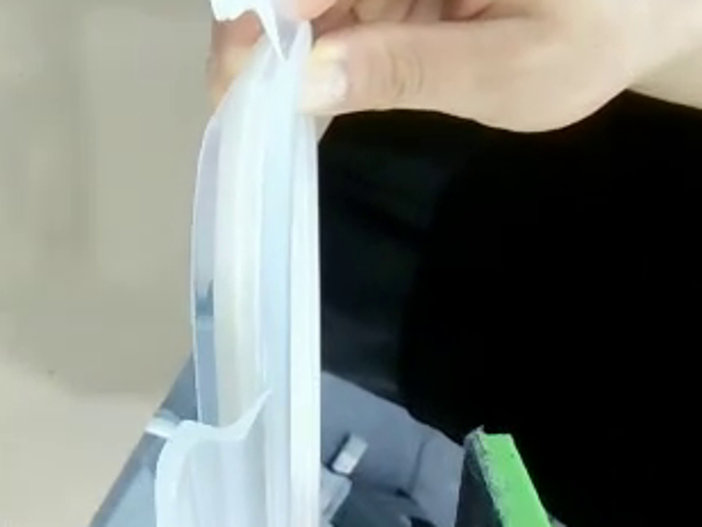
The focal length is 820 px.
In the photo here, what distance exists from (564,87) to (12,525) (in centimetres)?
51.0

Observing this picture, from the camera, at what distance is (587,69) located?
21.6 centimetres

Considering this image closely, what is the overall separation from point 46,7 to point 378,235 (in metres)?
0.360

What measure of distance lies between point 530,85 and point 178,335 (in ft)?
1.368

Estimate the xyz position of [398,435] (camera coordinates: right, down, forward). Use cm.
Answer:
(13.7, 46.6, 223.9)

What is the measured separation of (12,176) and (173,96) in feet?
0.375

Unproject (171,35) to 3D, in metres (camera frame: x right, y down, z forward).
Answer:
(-0.108, -0.142, 0.492)

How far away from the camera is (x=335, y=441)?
2.089 metres

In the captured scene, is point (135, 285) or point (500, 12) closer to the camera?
point (500, 12)

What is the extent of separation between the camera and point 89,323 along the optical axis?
53.0 cm

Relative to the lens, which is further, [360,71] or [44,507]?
[44,507]

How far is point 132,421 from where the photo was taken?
58.1 cm

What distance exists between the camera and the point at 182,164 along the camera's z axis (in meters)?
0.530

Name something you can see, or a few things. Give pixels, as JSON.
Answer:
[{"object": "translucent rectangular plastic lid", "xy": [253, 285]}]

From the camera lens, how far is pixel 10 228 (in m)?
0.471

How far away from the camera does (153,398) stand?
585mm

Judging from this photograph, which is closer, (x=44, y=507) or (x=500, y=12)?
(x=500, y=12)

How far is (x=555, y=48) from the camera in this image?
208 mm
